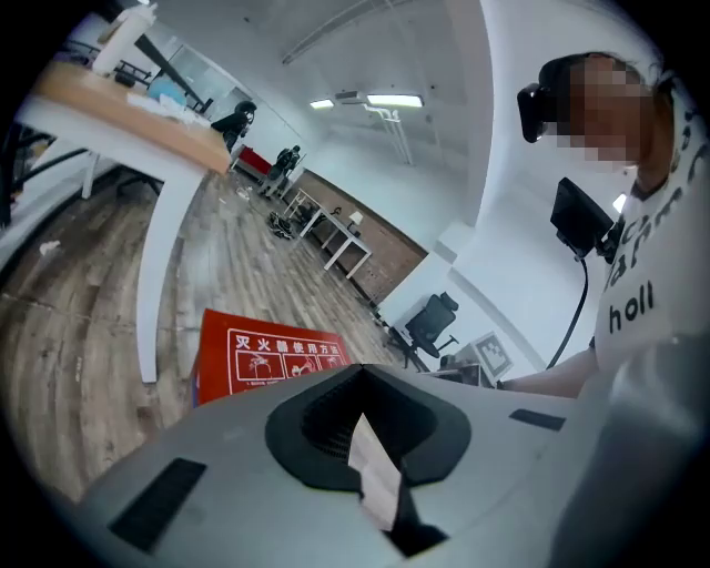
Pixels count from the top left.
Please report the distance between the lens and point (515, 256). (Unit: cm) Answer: Looks like 200.6 cm.
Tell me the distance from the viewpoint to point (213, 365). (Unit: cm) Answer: 17.6 cm from the camera.
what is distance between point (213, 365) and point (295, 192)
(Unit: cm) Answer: Around 606.2 cm, point to point.
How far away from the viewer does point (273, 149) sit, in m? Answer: 4.223 m or so.
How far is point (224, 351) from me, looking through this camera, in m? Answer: About 0.203 m.
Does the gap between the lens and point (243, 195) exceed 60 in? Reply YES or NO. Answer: YES
